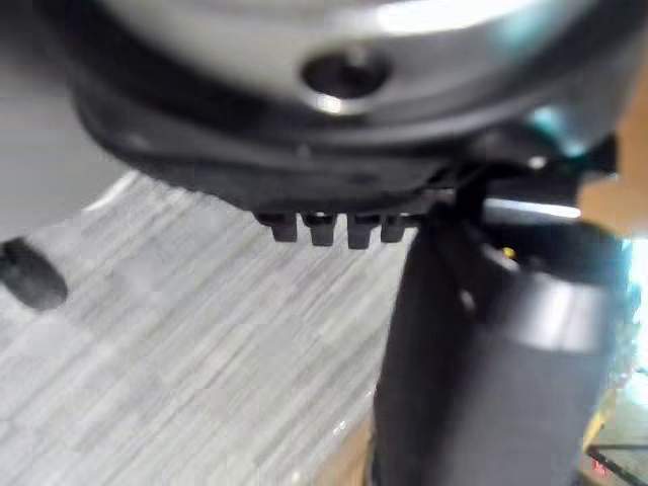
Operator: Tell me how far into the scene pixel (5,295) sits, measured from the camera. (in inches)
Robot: Maybe 19.6 inches.
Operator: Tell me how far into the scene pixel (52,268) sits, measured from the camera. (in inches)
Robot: Maybe 20.5 inches.
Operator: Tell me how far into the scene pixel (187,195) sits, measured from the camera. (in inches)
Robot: Maybe 23.4 inches.
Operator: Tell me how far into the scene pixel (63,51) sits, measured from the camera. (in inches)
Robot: Maybe 1.7 inches.
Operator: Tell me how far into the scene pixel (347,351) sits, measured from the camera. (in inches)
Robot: Maybe 37.6 inches.
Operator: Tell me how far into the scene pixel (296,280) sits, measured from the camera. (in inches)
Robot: Maybe 30.6 inches.
